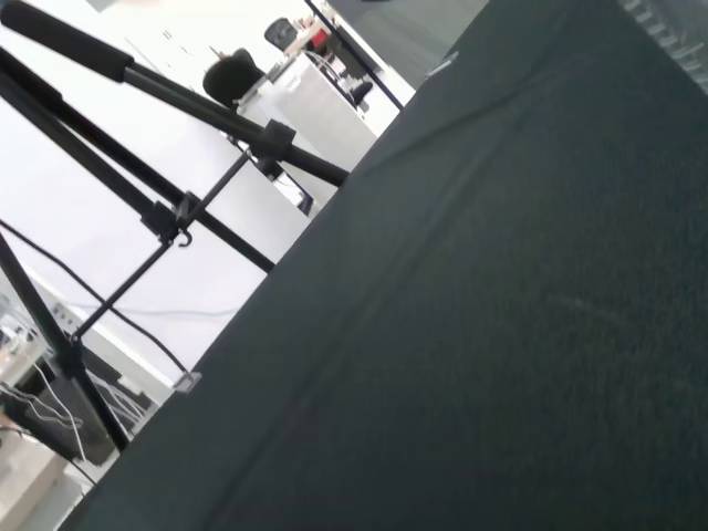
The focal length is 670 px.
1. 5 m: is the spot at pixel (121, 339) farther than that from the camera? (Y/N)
N
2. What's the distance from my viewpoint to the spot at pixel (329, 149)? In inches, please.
108.3
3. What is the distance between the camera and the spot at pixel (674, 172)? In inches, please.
10.5
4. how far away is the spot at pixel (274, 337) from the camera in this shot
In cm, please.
47.6
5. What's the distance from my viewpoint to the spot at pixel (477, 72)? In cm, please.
61.3
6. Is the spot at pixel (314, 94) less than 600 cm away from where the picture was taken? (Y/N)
Y
